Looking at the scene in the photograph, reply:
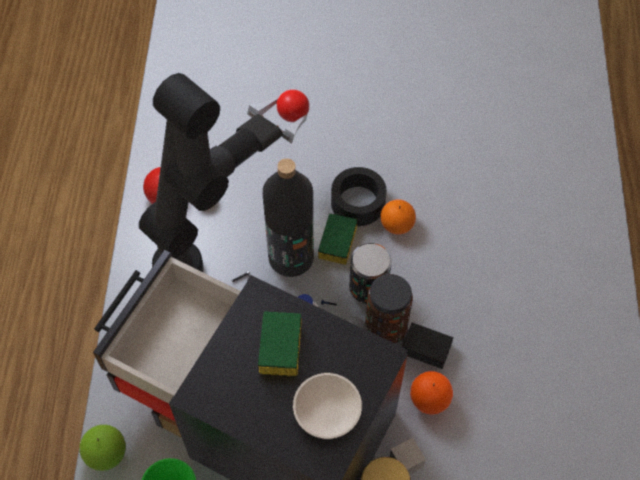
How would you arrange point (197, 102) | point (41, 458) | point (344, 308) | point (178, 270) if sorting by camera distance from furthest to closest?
point (41, 458)
point (344, 308)
point (178, 270)
point (197, 102)

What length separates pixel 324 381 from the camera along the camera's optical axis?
1444 mm

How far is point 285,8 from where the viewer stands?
219.1 cm

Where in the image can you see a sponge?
(337, 239)

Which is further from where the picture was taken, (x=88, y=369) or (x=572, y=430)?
(x=88, y=369)

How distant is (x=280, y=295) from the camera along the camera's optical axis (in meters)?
1.532

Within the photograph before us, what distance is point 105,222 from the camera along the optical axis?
2.660m

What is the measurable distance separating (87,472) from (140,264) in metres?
0.408

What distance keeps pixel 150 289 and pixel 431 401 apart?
51.3cm

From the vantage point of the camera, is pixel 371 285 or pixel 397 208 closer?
pixel 371 285

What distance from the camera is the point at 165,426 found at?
1.671 meters

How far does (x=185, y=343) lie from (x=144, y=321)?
77mm

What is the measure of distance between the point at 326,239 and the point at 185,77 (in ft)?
1.565

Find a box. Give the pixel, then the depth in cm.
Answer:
[427,345], 174.6 cm

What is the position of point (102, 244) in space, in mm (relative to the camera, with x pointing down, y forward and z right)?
(12, 2625, -588)

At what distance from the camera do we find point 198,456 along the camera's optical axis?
163.1cm

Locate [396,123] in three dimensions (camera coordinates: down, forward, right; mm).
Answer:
(-244, 2032, 160)

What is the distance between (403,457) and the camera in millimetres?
1632

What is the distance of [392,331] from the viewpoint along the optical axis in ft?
5.661
